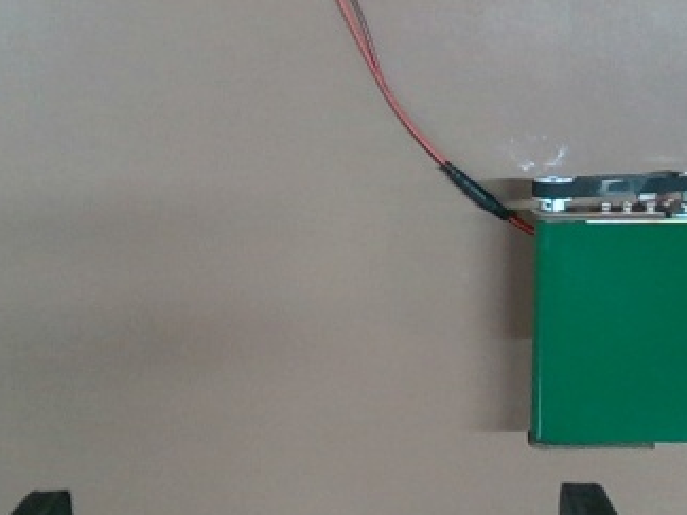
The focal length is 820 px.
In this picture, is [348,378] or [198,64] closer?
[198,64]

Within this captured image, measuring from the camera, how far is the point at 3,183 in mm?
587

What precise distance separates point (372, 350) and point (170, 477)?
0.181m

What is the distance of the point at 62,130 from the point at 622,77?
393 mm

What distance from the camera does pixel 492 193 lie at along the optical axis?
1.894 feet

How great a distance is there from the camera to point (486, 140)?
0.569 m

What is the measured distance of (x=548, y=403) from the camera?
21.23 inches

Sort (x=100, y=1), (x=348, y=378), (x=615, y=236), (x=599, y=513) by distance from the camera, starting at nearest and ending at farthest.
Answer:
1. (x=599, y=513)
2. (x=615, y=236)
3. (x=100, y=1)
4. (x=348, y=378)

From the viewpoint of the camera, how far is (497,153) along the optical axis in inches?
22.48

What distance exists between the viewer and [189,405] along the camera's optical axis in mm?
620

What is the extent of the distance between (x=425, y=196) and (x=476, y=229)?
1.73 inches

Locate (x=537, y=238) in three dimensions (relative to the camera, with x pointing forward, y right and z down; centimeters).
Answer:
(52.1, 12.4, -1.3)

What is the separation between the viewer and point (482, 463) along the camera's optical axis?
0.623 m

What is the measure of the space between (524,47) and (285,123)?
0.174 metres

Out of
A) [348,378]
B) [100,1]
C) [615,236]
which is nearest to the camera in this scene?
[615,236]

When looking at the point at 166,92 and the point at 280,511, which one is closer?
the point at 166,92

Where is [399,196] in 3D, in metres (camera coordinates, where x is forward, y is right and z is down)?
(0.580, 0.040, -0.044)

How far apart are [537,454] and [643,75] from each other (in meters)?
0.288

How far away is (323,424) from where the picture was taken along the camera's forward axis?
2.034ft

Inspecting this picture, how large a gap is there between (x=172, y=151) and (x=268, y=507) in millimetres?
276

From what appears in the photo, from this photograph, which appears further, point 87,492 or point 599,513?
point 87,492

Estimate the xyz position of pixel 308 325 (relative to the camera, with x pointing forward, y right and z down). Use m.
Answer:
(0.603, -0.025, 0.048)

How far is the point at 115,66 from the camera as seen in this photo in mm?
566
